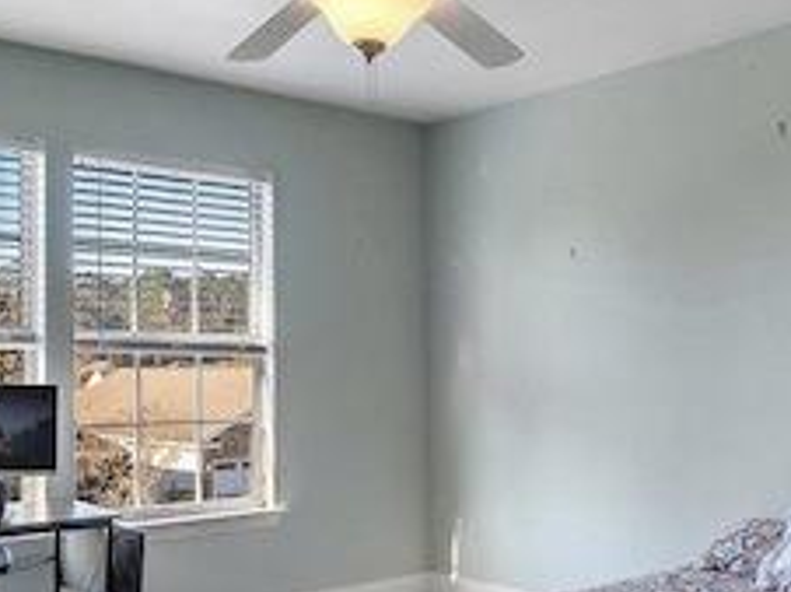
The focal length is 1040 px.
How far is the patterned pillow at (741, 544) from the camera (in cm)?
374.8
